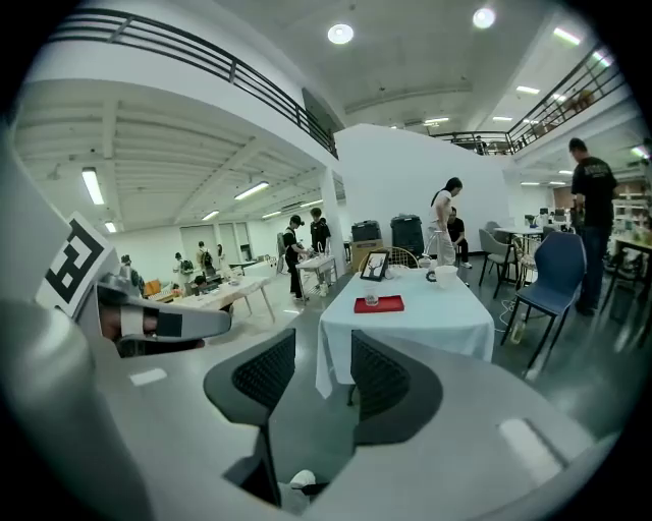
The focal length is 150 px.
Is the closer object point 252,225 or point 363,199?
point 363,199

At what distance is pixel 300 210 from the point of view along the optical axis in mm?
5530

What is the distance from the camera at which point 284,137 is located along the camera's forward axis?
5.927ft

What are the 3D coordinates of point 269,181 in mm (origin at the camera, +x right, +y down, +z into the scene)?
(-1433, -2003, 3689)

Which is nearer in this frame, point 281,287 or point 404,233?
point 404,233

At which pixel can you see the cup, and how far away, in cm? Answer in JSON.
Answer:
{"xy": [372, 298], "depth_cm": 60.0}

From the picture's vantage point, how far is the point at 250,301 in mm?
3179

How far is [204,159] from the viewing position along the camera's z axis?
194.8cm

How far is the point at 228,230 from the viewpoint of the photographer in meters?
5.240

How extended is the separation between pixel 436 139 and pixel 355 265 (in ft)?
10.894

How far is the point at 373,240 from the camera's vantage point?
280.6 centimetres

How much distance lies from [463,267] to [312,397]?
10.278 ft

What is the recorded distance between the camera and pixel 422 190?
278.1 centimetres

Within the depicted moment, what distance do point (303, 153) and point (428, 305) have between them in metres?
2.739

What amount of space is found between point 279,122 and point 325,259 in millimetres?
2276

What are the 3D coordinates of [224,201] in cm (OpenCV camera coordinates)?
(-303.7, -171.0, 409.4)

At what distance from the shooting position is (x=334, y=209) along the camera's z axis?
3077 mm

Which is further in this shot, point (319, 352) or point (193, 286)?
point (193, 286)
